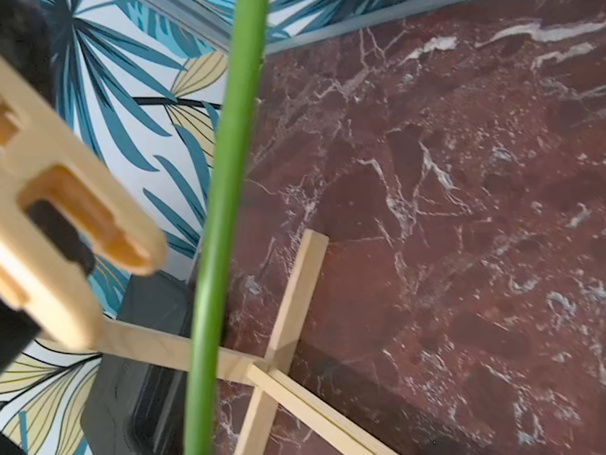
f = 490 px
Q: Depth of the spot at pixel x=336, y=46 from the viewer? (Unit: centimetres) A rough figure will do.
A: Approx. 59 centimetres.
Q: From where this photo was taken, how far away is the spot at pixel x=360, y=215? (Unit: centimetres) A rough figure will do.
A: Approx. 48 centimetres.
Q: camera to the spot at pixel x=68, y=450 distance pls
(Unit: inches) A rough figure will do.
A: Approx. 26 inches.
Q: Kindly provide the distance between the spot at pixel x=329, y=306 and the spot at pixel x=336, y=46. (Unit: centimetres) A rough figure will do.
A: Approx. 29 centimetres.
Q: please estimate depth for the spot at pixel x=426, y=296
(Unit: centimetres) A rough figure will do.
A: Approx. 41 centimetres.
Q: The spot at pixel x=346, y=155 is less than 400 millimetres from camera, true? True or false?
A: False.
